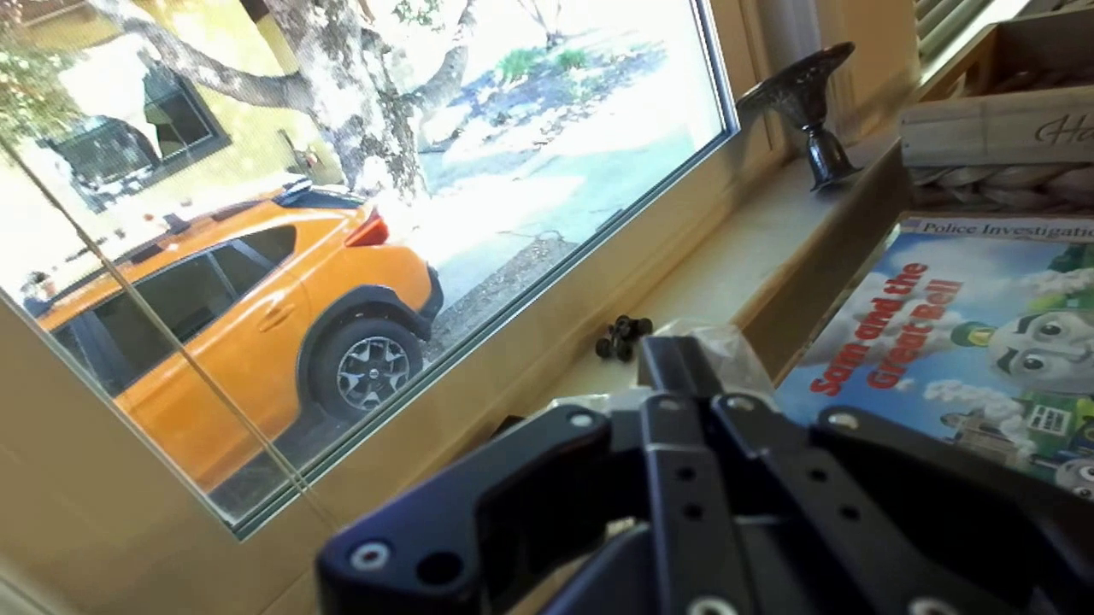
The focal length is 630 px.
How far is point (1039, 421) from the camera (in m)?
0.287
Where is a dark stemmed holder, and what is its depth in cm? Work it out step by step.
Location: (823, 154)
Opposite edges: (790, 65), (836, 184)
Size in the image = sqrt((836 - 790)**2 + (184 - 65)**2) = 128 px
Real size ~ 9.7 cm
Depth = focal length * real size / size in the image = 630 * 9.7 / 128 = 47.7 cm
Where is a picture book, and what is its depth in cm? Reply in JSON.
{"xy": [923, 342], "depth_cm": 35.2}
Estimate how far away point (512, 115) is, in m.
0.430
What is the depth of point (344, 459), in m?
0.353
